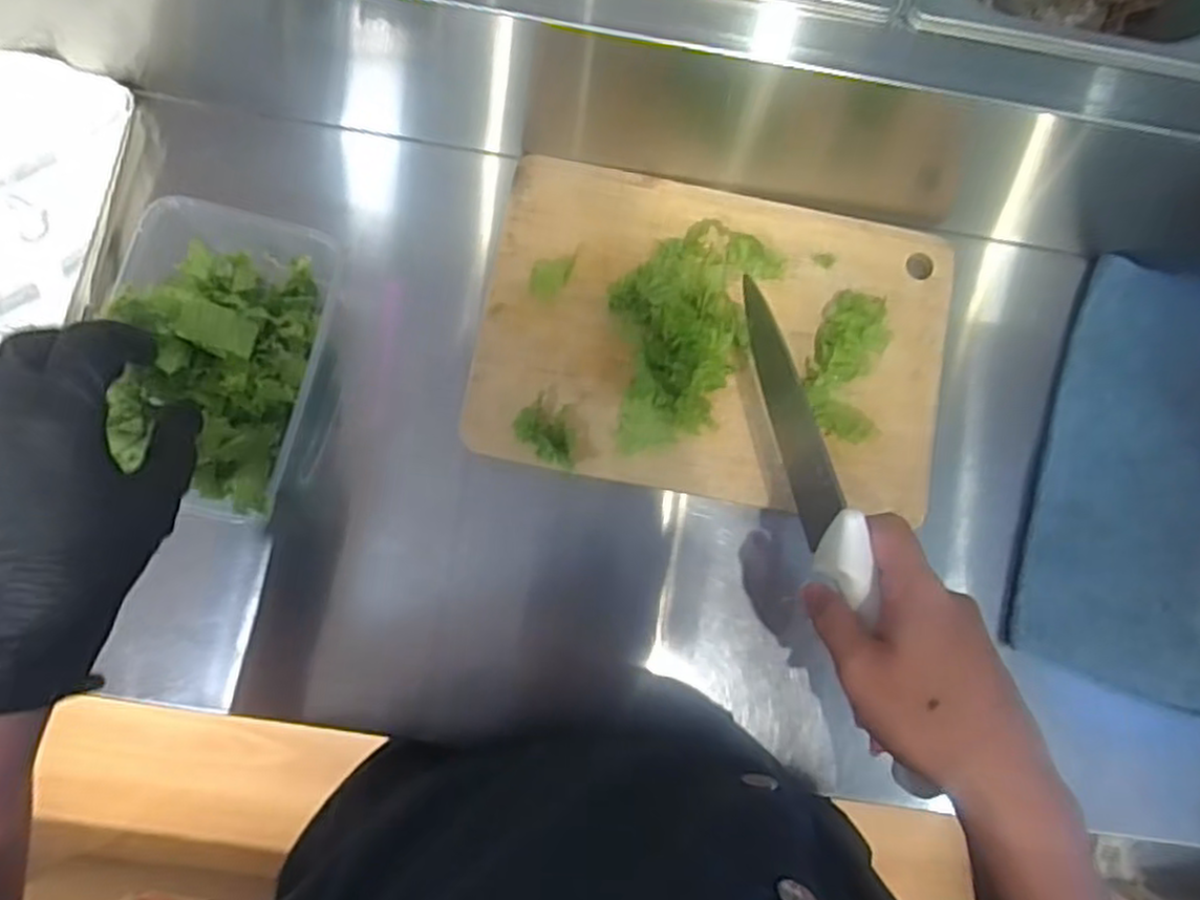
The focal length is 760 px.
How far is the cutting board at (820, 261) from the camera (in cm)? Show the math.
Edges: (484, 299), (938, 391)
Physical size ≈ 29.7 cm
Size in the image = √((938 - 484)² + (391 - 299)²) = 463 px
Depth = focal length × physical size / size in the image = 760 × 29.7 / 463 = 48.8 cm
